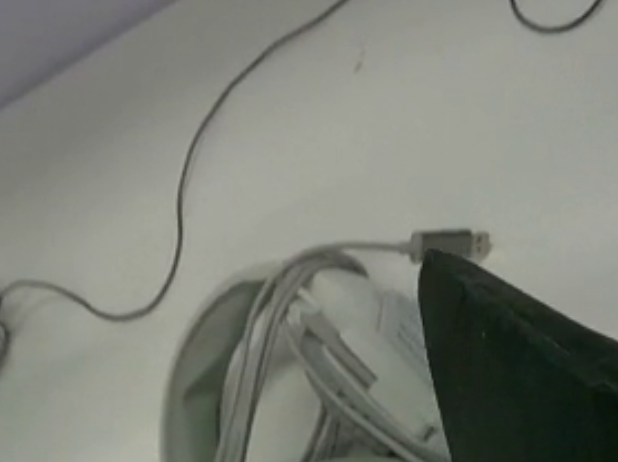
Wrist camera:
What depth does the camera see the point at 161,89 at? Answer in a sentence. It's about 76.4 cm away.
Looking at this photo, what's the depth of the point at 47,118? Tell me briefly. Roughly 84.8 cm from the viewpoint.
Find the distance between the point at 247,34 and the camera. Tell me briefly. Depth: 73.1 cm.
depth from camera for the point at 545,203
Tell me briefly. Depth: 51.5 cm.
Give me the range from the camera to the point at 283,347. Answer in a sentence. Its depth is about 56.8 cm.
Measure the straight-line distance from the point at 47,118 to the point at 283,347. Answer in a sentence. My estimate is 41.5 cm.
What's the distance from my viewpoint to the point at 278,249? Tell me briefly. 60.9 cm.
